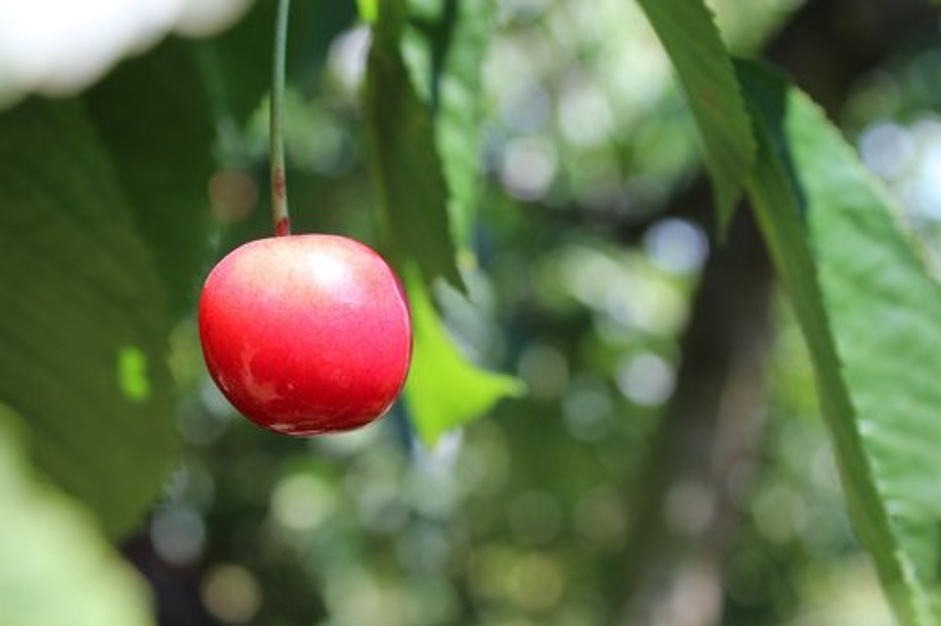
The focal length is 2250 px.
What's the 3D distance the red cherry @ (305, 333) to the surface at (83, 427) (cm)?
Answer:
8
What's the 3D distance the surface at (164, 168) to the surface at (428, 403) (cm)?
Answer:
5
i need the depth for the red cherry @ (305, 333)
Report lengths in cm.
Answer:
22
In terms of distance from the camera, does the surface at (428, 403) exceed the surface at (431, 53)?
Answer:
yep
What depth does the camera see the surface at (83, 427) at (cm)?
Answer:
29
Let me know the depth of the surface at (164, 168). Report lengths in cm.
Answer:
30
